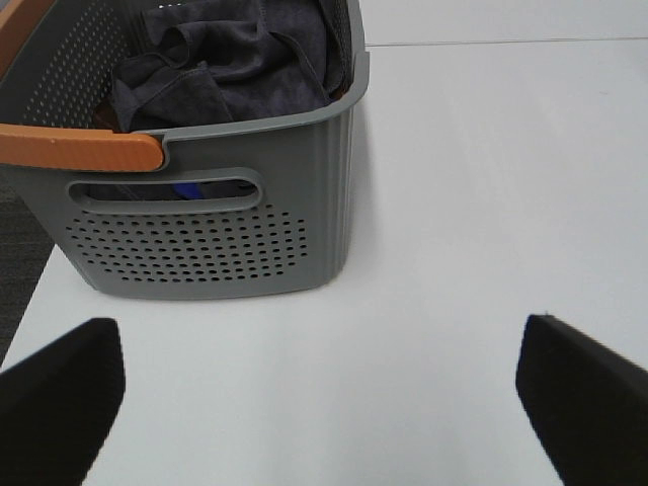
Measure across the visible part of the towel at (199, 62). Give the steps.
Physical size ~ 23.1 cm
Edge pixels: (115, 69), (333, 52)
Size in the image = sqrt((333 - 115)**2 + (69 - 52)**2) = 219 px
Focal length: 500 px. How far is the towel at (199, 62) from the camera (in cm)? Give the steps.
Depth = focal length * physical size / size in the image = 500 * 23.1 / 219 = 52.7 cm
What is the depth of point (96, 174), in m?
0.298
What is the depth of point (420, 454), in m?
0.340
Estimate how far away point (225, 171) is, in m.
0.302
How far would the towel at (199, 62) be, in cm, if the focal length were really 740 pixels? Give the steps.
Depth = focal length * physical size / size in the image = 740 * 23.1 / 219 = 78.1 cm
